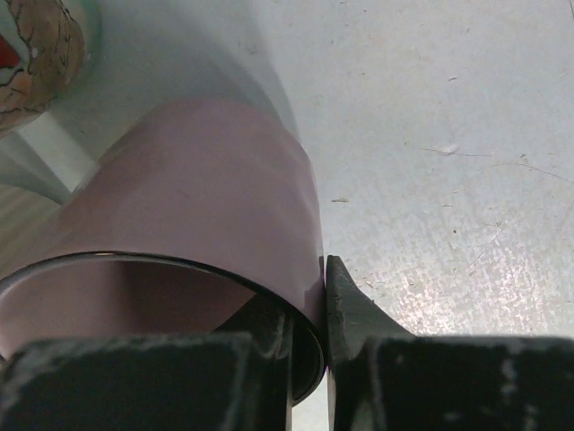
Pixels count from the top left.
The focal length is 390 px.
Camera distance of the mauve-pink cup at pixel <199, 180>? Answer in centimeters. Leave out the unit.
10.0
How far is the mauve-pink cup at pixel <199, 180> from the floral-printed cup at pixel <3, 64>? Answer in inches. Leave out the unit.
2.1
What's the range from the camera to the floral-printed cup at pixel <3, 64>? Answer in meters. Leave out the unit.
0.098
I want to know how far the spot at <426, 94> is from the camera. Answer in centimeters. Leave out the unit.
15.9
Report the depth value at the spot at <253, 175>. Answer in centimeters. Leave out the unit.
10.9
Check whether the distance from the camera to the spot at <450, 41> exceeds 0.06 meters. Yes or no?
yes
